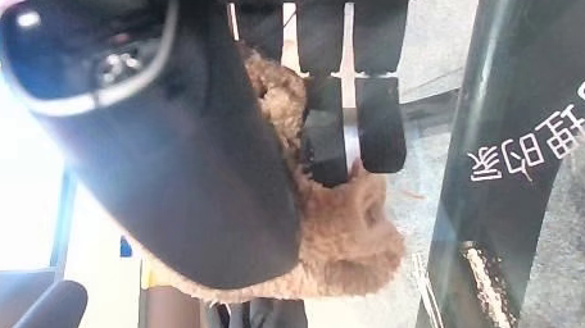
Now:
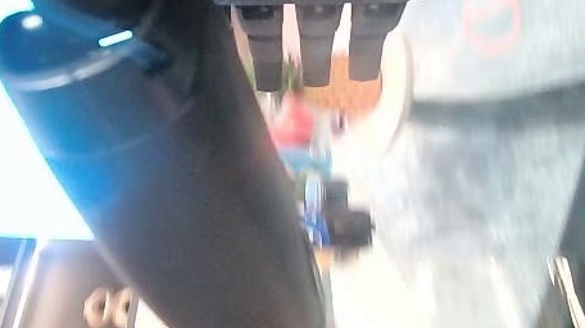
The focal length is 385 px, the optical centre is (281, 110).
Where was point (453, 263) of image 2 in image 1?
hidden
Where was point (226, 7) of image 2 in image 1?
on the gripper
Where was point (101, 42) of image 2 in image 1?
moved
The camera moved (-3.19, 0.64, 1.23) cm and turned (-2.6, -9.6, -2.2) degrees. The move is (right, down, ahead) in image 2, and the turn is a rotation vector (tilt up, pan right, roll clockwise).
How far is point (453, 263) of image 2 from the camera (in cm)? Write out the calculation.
Match in image 1: hidden, so can't triangulate
Depth ≈ 44.4 cm
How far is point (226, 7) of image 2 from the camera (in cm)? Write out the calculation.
Match in image 1: it moves with the camera, so can't triangulate
Depth ≈ 9.4 cm
